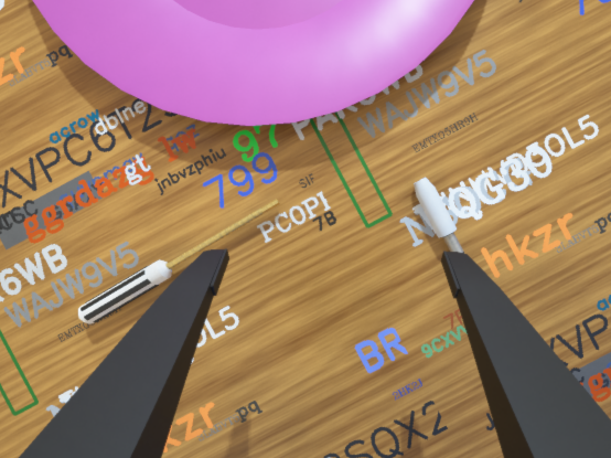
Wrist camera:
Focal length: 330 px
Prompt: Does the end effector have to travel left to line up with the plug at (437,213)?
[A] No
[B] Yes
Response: A

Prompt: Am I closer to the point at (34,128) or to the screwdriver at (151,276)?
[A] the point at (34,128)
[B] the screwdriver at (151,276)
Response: B

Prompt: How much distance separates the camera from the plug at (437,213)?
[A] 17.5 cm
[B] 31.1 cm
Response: A

